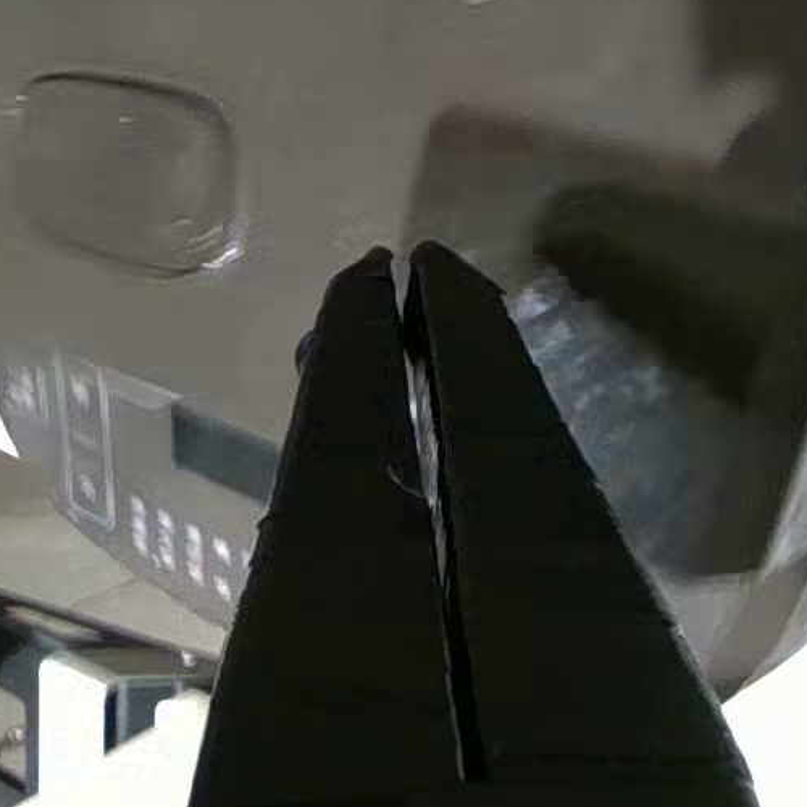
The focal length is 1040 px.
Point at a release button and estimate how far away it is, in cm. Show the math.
Pixel: (125, 170)
Edges: (119, 269), (129, 77)
Apparent span = √((129 - 119)² + (269 - 77)²) = 192 px
Actual span ≈ 4.3 cm
Distance = focal length · actual span / apparent span = 1040 · 4.3 / 192 = 23.3 cm
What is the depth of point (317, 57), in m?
0.192
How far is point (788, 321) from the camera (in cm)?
14.9
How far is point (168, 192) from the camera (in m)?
0.225
